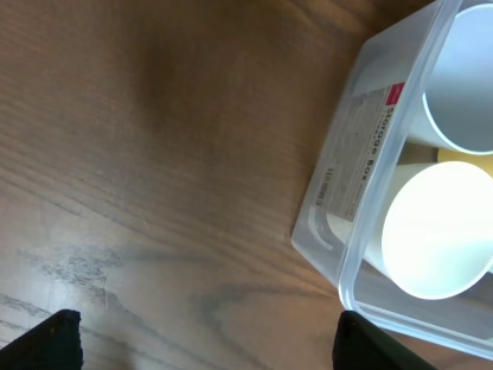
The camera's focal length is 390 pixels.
What direction, left or right, puts the gripper in line with the container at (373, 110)? Reply in plain English.
Answer: Right, that's it.
How much approach distance remains between the fingertips and the container? [cm] Reply in plain English.
Answer: I'd say 14.7 cm.
In the end effector's frame, where vertically is the container compared with the gripper's line of pointing? [cm] Reply in plain English.
Answer: Go 2.0 cm up.
